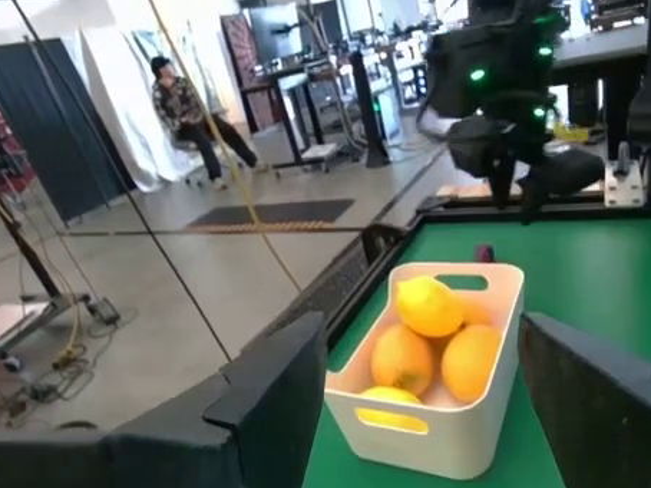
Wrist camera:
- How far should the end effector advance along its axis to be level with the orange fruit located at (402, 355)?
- The orange fruit located at (402, 355) is 0.259 m ahead.
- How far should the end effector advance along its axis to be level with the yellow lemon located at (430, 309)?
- The yellow lemon located at (430, 309) is 0.274 m ahead.
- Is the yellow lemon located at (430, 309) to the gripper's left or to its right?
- Going by the photo, right.
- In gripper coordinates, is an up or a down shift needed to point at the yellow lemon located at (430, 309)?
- For pointing at the yellow lemon located at (430, 309), the required vertical shift in the end effector's frame is down.
